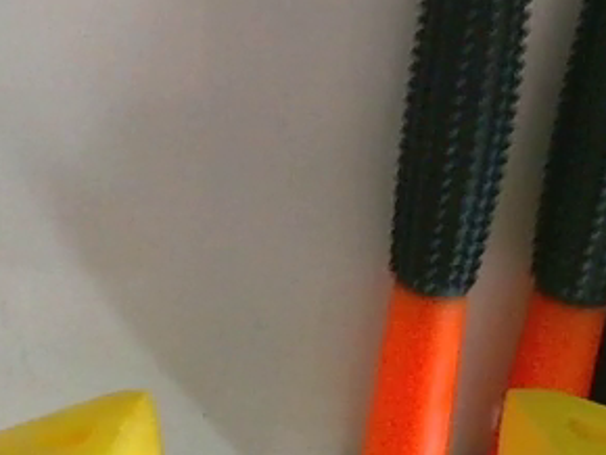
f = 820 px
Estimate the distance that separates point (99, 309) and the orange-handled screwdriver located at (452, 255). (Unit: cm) 4.9 cm
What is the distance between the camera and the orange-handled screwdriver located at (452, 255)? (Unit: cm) 10.2 cm
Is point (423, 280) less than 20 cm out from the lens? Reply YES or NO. YES
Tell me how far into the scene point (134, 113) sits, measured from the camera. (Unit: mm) 107 mm
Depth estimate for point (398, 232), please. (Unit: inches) 4.2 in
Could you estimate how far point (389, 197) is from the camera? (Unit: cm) 11.1 cm
